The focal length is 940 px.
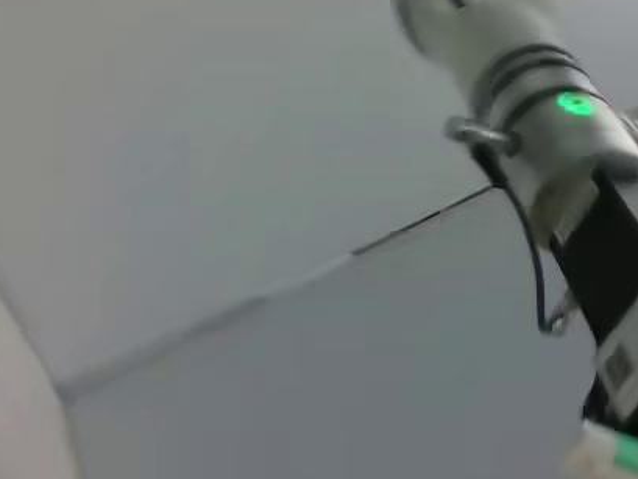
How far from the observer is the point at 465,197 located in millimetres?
1042

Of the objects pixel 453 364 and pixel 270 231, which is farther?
pixel 270 231

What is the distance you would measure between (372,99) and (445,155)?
4.48 inches

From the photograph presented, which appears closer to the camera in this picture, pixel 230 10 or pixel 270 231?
pixel 230 10

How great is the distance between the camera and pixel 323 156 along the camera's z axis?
96.0 centimetres

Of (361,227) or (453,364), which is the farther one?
(361,227)

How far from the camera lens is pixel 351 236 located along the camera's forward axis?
39.94 inches

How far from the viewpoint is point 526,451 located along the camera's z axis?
75.5 centimetres

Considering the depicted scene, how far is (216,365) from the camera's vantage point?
0.940m

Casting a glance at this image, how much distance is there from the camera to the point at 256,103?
0.911 meters

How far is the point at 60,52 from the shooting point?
32.85 inches

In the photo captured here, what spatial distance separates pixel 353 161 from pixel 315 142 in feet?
0.157

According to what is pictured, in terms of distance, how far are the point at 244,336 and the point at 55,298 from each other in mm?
183

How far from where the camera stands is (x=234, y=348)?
954mm

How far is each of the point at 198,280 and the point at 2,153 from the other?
0.228m

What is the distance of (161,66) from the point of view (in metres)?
0.866

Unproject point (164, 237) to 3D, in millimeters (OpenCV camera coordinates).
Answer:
(-151, -2, 946)

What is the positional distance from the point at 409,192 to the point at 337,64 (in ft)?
0.565

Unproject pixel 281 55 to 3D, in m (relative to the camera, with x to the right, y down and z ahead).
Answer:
(-0.035, -0.175, 0.896)

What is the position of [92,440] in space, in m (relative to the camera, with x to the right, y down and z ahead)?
(-0.206, 0.184, 0.901)

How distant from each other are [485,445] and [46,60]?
1.621 ft
